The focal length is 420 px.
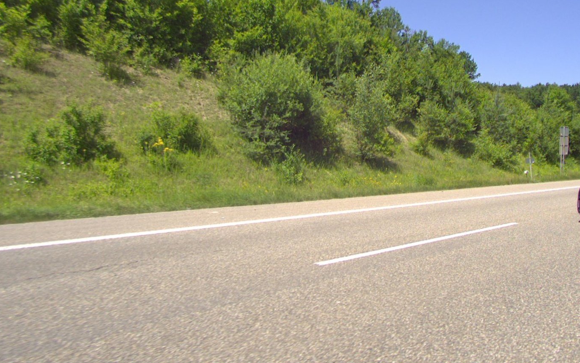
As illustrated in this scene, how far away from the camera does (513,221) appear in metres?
9.43

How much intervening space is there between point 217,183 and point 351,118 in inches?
379

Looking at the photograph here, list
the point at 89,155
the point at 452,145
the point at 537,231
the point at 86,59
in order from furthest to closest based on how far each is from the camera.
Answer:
the point at 452,145 → the point at 86,59 → the point at 89,155 → the point at 537,231

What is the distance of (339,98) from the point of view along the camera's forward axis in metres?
27.7

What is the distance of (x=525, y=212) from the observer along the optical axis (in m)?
10.8

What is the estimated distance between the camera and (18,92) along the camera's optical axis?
17.0 meters

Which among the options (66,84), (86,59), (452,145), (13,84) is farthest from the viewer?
(452,145)

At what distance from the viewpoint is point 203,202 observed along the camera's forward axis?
502 inches

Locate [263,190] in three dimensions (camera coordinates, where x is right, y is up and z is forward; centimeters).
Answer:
(-86, -30, 1463)

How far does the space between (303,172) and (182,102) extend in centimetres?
701

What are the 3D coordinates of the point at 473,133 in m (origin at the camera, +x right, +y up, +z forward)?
(14.63, 3.64, 32.42)

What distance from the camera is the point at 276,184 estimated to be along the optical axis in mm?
18204

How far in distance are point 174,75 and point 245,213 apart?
14877 millimetres

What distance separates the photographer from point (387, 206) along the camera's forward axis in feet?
40.6

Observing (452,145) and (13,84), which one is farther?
(452,145)

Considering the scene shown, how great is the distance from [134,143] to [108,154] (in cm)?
126

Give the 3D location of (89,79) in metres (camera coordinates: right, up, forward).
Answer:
(-9.10, 4.50, 19.83)

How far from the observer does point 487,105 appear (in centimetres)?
3371

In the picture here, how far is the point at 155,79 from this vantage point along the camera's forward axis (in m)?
22.2

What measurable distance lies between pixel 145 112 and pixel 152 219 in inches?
408

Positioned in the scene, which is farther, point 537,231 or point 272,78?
point 272,78

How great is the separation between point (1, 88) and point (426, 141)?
76.0 ft
